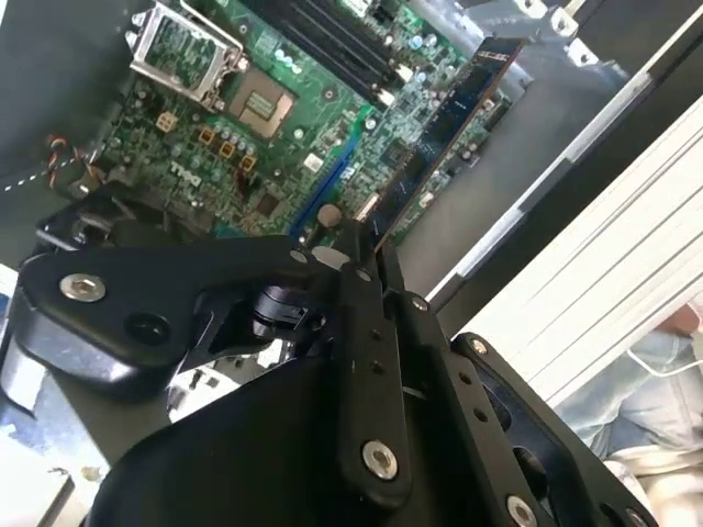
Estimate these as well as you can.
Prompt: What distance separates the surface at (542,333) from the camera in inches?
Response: 17.9 inches.

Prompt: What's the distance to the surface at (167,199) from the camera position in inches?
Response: 14.6 inches.

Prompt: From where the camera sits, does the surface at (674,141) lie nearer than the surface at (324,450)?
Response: No.

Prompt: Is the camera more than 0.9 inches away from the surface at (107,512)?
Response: Yes.

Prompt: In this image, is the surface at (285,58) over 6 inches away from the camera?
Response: Yes.

